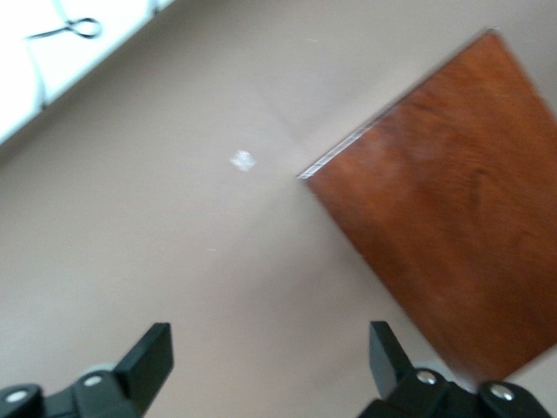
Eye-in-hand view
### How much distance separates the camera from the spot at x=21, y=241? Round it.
61cm

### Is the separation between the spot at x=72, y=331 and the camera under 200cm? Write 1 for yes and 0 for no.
1

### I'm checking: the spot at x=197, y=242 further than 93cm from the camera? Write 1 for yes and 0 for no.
0

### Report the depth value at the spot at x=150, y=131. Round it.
58cm

